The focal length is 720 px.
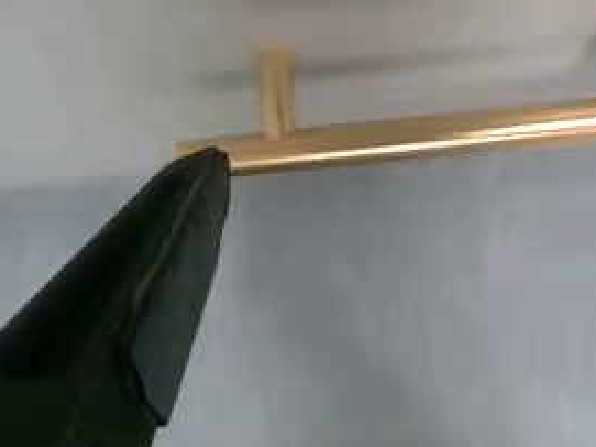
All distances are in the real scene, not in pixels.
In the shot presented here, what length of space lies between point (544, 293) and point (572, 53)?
32.2 cm

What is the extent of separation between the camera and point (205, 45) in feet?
1.022

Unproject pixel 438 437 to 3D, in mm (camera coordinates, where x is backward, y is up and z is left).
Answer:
(-617, -184, -121)

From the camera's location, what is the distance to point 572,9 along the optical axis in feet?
0.950

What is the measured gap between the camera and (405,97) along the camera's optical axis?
1.272ft

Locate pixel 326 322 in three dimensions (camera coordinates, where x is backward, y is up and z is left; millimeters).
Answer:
(-665, -89, -28)

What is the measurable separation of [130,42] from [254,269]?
403 millimetres

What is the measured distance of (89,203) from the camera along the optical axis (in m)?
0.537

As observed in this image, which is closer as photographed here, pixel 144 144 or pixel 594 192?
pixel 144 144

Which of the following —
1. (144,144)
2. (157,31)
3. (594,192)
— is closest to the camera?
(157,31)

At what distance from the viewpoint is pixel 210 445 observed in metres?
0.681

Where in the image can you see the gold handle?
(465, 131)

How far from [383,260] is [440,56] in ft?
1.130

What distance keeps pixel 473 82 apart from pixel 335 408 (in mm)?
372

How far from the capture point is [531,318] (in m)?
0.610

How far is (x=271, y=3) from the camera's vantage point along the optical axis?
27.7 cm

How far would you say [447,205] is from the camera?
645 mm

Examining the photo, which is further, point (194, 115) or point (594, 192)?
point (594, 192)
